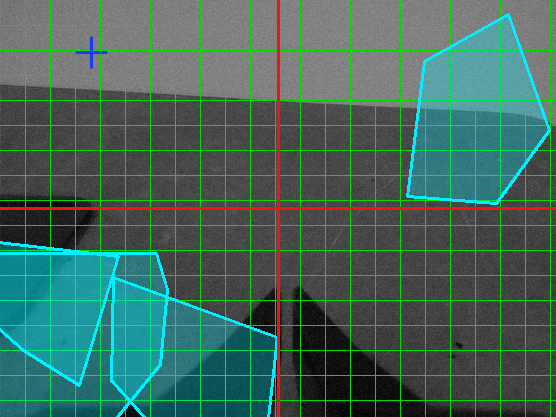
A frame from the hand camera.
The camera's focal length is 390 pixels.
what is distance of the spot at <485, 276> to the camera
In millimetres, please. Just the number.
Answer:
332
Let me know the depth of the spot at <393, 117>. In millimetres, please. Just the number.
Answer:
682
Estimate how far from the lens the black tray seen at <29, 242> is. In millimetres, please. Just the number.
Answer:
321
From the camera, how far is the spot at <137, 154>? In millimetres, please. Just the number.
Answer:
484
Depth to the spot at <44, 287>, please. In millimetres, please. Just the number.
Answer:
287
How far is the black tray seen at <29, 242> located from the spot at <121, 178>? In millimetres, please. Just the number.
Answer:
128
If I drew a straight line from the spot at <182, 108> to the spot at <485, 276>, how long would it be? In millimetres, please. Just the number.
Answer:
505
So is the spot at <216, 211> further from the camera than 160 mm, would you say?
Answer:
Yep.
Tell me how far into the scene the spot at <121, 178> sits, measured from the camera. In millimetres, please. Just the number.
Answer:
430
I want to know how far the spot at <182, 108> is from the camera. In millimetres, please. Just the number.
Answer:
638
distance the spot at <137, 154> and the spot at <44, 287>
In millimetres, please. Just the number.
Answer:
233
